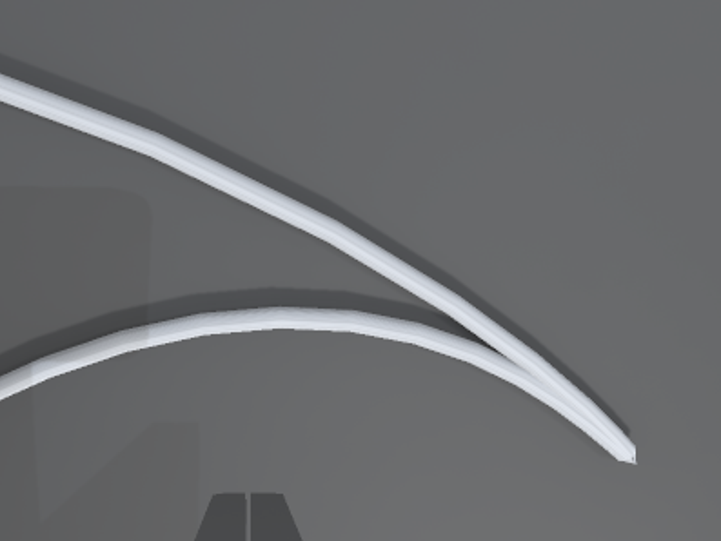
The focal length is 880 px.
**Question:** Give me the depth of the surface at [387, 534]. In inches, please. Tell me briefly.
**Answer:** The distance from the camera to the surface at [387, 534] is 12.1 inches.

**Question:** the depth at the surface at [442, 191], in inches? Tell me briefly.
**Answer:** Seen from the camera, the surface at [442, 191] lies at a depth of 10.0 inches.

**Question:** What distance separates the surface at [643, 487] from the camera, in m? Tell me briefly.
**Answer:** The estimated depth of the surface at [643, 487] from the camera is 0.314 meters.

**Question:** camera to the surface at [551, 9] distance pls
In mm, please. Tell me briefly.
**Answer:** The surface at [551, 9] lies at roughly 236 millimeters from the camera.

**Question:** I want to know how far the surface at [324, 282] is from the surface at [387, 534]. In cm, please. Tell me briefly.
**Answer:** The 3D distance between the surface at [324, 282] and the surface at [387, 534] comes to 10.2 centimeters.

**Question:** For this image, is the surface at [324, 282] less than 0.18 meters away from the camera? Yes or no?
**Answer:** No

